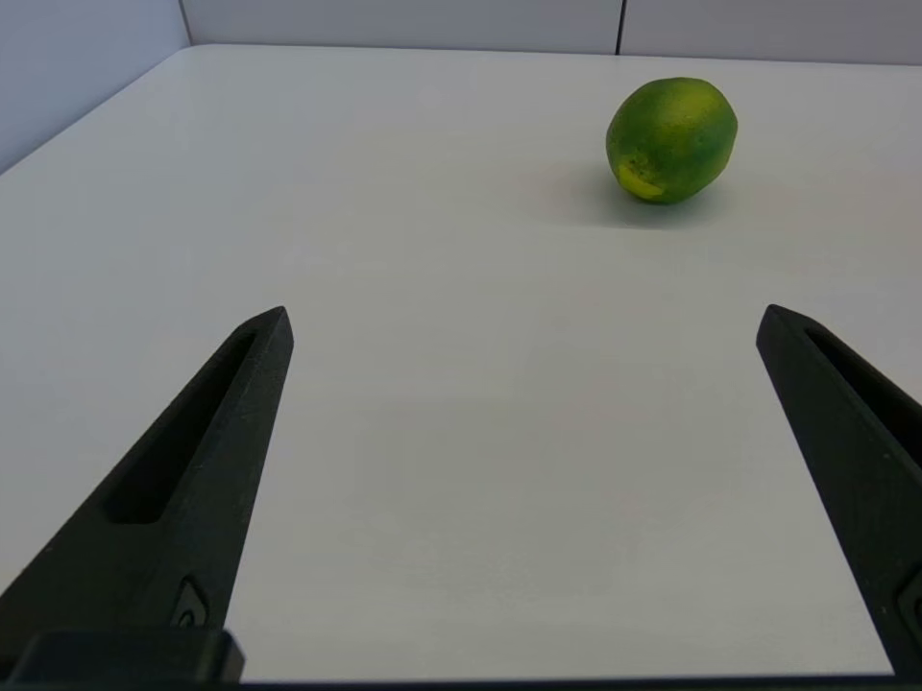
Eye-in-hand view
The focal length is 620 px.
**Would a 7 inches slot accommodate the lime at (x=670, y=139) widthwise?**
Yes

**what depth is the lime at (x=670, y=139) at
In inches, please. Answer in a sentence.**
The lime at (x=670, y=139) is at a depth of 12.3 inches.

